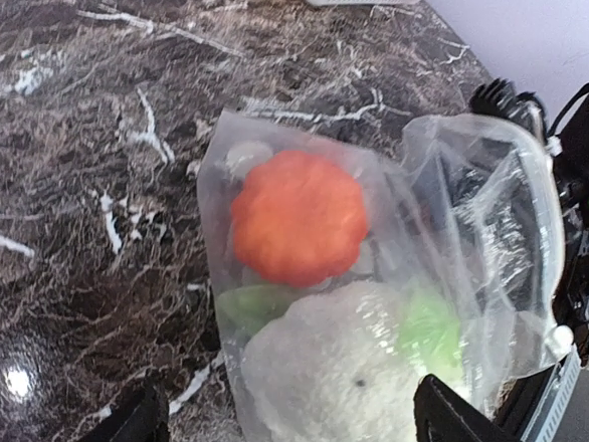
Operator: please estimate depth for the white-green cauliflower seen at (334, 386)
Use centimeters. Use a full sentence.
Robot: Relative to the camera, the white-green cauliflower seen at (334, 386) sits at a depth of 12.3 cm.
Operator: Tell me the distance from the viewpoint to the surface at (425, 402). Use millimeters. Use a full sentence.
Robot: The surface at (425, 402) lies at roughly 79 mm from the camera.
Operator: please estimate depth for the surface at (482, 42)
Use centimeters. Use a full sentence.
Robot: Relative to the camera, the surface at (482, 42) sits at a depth of 57.9 cm.
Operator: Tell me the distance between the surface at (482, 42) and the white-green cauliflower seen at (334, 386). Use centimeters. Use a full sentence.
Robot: The distance of the surface at (482, 42) from the white-green cauliflower seen at (334, 386) is about 73.5 cm.
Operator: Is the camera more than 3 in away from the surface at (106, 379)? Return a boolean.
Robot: True
